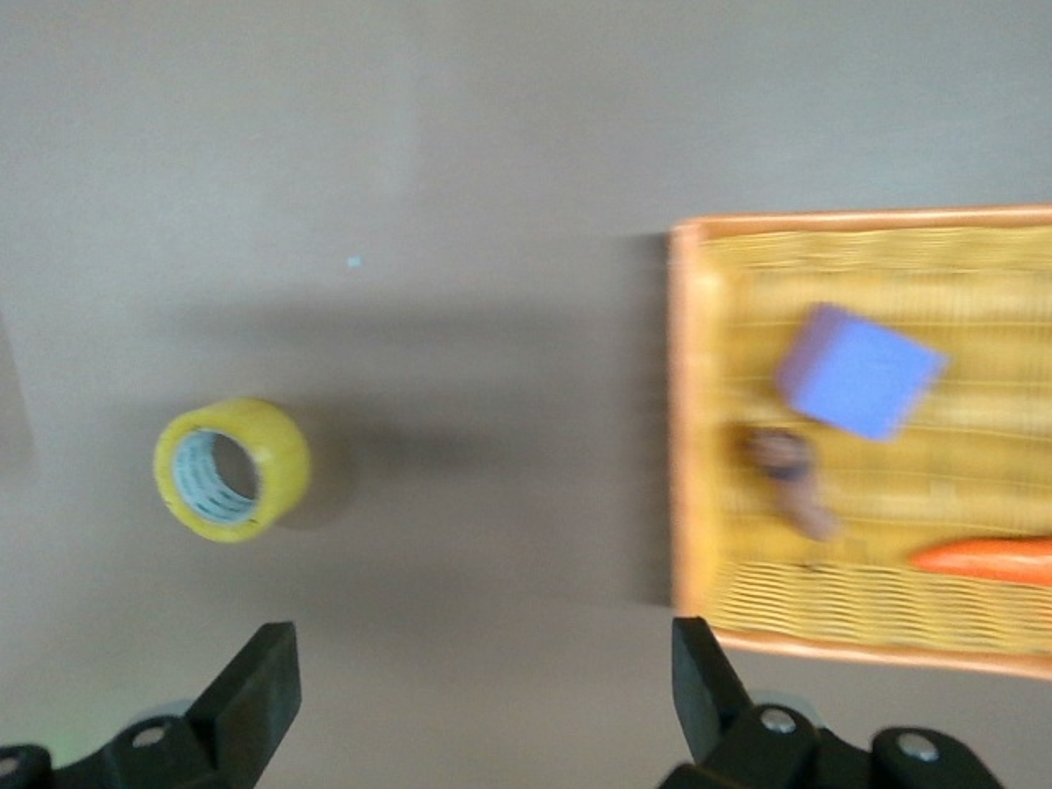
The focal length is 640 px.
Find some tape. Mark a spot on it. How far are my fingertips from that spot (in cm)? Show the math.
Where the fingertips would meet: pixel (488, 628), depth ≈ 16.4 cm
Tape: pixel (199, 497), depth ≈ 52.8 cm
Forward = object depth - fingertip depth = 52.8 - 16.4 = 36.4 cm
Right of the fingertips ≈ -26.5 cm
Down from the fingertips ≈ 2.4 cm
Total distance = √(forward² + right² + down²) = √(36.4² + (-26.5)² + 2.4²) = 45.1 cm
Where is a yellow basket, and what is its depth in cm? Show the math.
Pixel: (959, 278)
Opposite edges: (861, 212), (861, 659)
Apparent size = 659 - 212 = 447 px
Actual size ≈ 28.2 cm
Distance from the camera = focal length × actual size / apparent size = 640 × 28.2 / 447 = 40.4 cm
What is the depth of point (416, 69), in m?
0.452
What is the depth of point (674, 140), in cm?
42.8
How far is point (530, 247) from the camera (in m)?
0.462
